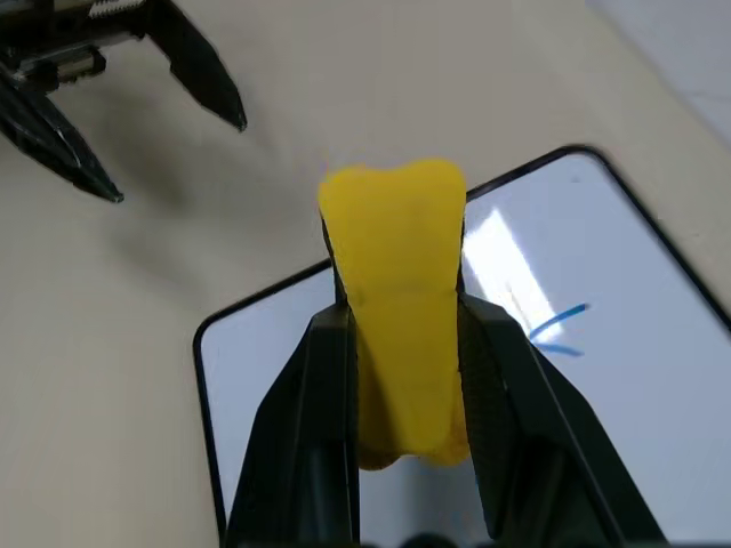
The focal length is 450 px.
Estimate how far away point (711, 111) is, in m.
0.201
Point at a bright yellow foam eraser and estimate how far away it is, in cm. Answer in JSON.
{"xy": [394, 219], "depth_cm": 9.9}
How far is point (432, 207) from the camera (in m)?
0.100
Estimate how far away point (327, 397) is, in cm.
6.7
